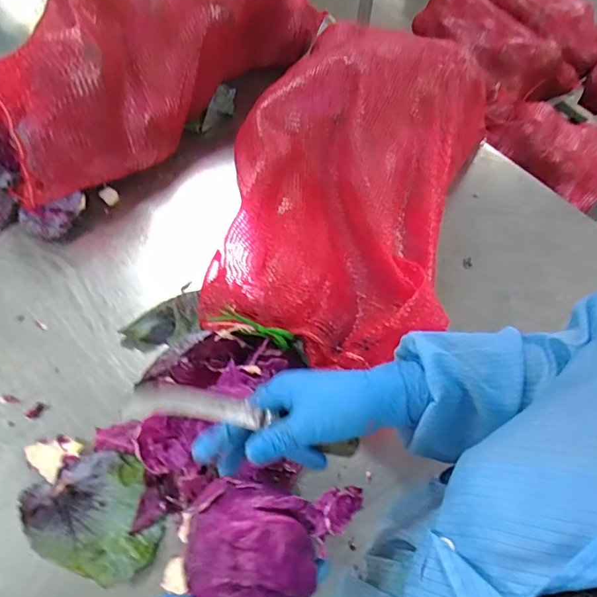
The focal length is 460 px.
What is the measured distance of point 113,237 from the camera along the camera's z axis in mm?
859

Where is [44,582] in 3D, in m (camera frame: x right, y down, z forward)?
(-0.307, 0.344, 0.592)

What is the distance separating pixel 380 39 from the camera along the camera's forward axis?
2.763 ft

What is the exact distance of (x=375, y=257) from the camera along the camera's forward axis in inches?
26.87

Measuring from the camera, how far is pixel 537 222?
35.48 inches

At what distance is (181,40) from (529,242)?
0.762 m

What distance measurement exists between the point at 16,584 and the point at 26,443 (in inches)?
6.68

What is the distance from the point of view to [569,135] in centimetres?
173.3

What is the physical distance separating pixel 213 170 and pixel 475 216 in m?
0.537

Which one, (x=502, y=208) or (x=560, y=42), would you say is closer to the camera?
(x=502, y=208)

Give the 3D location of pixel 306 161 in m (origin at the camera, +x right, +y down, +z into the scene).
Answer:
(0.014, -0.228, 0.763)

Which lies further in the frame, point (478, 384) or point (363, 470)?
point (363, 470)

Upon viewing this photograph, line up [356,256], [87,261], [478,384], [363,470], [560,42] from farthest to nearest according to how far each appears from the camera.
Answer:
[560,42] > [87,261] > [356,256] > [363,470] > [478,384]

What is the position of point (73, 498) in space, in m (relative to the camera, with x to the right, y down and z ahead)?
(-0.286, 0.255, 0.618)

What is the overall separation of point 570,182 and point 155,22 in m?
1.516

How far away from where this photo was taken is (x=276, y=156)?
73.0cm

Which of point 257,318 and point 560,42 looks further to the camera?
point 560,42

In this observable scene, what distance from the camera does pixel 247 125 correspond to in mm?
806

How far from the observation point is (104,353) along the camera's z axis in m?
0.734

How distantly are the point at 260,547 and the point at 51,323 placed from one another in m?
0.597

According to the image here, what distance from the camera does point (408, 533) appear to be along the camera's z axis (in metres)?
0.394

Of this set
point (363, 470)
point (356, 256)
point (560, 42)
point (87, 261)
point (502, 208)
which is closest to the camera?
point (363, 470)

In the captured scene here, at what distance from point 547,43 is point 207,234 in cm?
224.4
